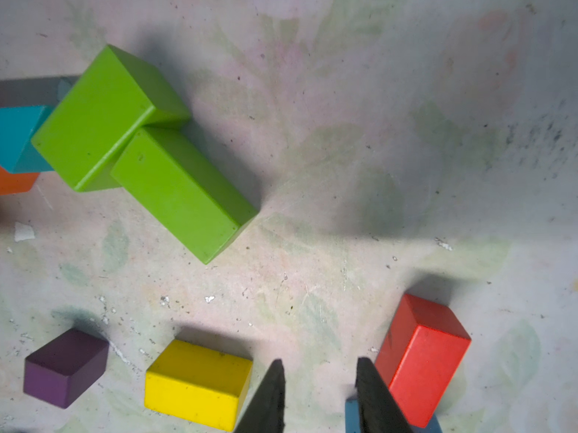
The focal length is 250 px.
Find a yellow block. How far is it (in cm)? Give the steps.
Pixel: (197, 381)
Edge pixels: (147, 370), (244, 397)
Size in the image = √((244 − 147)² + (397 − 370)²) = 101 px
Actual size ≈ 6.1 cm
Distance = focal length × actual size ÷ size in the image = 250 × 6.1 ÷ 101 = 15.1 cm
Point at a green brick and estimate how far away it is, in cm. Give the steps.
Pixel: (120, 97)
Edge pixels: (55, 170), (159, 71)
Size in the image = √((159 − 55)² + (170 − 71)²) = 144 px
Actual size ≈ 6.6 cm
Distance = focal length × actual size ÷ size in the image = 250 × 6.6 ÷ 144 = 11.5 cm
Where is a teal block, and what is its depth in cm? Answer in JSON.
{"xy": [17, 156], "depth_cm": 12.0}
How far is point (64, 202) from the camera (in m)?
0.157
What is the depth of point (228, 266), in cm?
15.9
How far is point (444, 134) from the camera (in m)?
0.130
